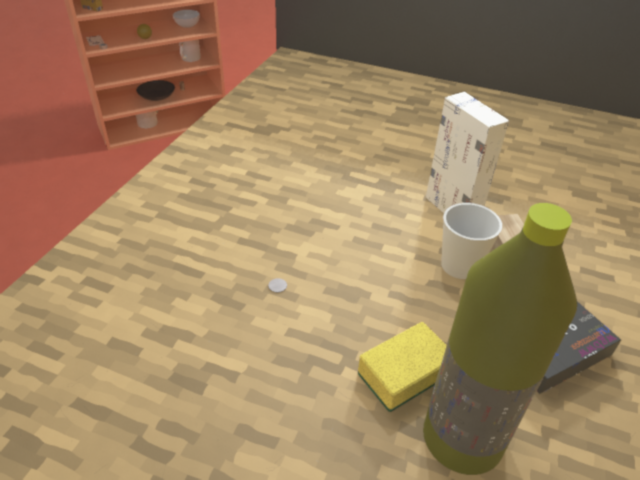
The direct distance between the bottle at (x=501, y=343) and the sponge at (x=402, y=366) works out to 0.208 m.
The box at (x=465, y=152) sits 0.805 m from the camera.
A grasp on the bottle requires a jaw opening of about 0.084 m.
